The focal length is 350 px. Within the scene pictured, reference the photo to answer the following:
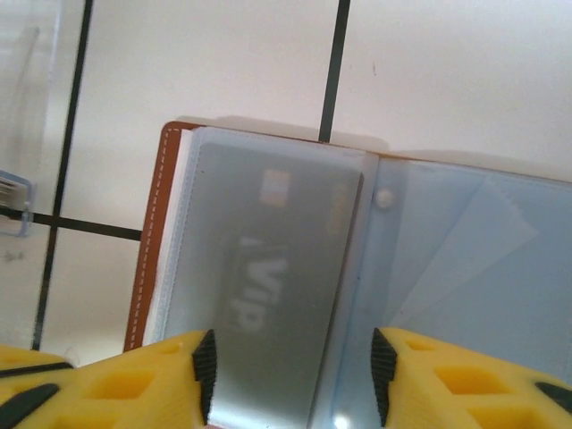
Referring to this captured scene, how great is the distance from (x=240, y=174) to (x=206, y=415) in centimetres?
6.9

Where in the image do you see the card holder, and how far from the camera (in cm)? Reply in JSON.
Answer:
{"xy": [147, 259], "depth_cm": 12.8}

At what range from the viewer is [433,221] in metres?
0.106

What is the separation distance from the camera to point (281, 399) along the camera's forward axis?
112 millimetres

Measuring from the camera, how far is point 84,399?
60 mm

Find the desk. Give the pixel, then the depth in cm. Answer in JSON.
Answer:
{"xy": [447, 72], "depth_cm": 11.6}

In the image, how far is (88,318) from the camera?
13.3cm

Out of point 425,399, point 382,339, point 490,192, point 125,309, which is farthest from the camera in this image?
point 125,309

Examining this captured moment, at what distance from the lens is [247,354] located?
113 millimetres

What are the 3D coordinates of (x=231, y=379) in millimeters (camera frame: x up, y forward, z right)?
(-52, 114, -18)

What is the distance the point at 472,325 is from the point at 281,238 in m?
0.062

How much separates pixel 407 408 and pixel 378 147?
0.080m

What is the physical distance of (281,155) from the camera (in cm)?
11.4

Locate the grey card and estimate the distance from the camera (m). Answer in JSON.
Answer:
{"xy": [269, 259], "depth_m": 0.112}

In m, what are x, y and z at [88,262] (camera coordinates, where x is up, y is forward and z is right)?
(-0.017, 0.134, -0.076)

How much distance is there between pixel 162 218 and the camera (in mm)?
127

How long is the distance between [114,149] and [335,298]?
0.098 meters

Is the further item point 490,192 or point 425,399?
point 490,192

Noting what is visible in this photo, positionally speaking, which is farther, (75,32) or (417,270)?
(75,32)

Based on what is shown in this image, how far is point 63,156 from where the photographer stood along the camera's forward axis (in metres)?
0.137

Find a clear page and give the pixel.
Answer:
(186, 224)
